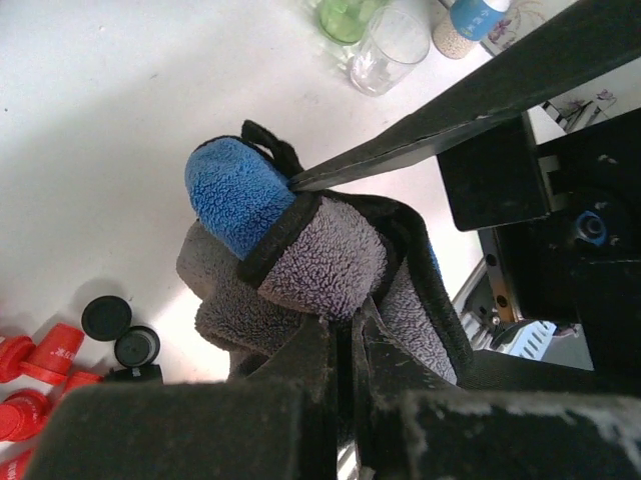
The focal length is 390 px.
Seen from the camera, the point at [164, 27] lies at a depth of 42.6 cm.
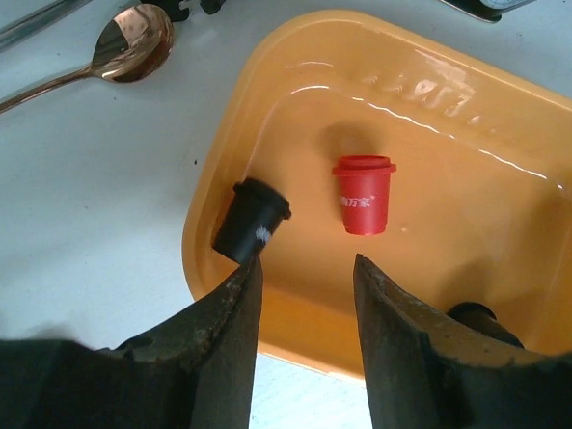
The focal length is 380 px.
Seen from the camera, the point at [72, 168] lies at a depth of 22.2 cm.
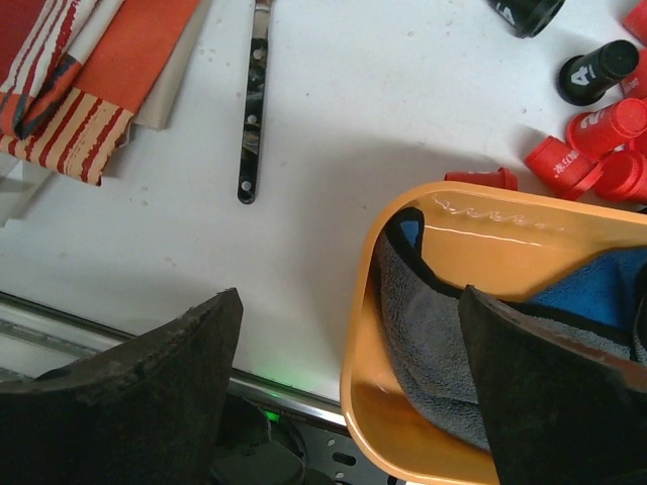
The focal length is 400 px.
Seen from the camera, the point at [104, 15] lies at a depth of 24.8 cm.
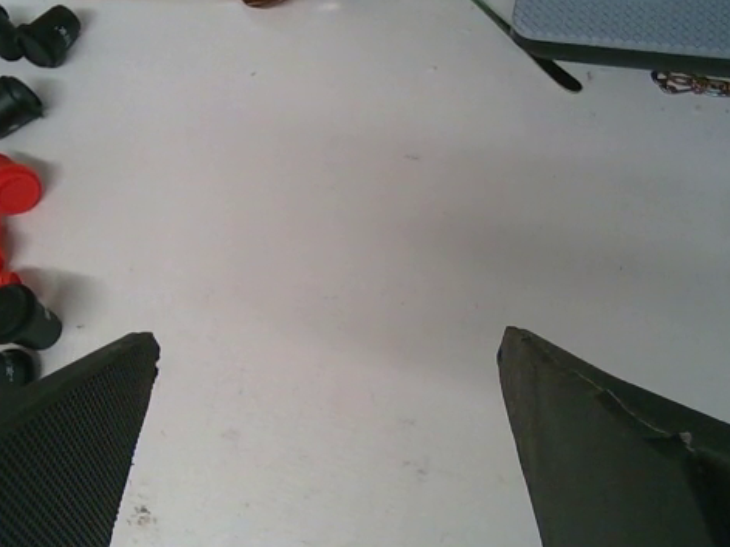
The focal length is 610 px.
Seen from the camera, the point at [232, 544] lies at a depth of 30.5 cm.
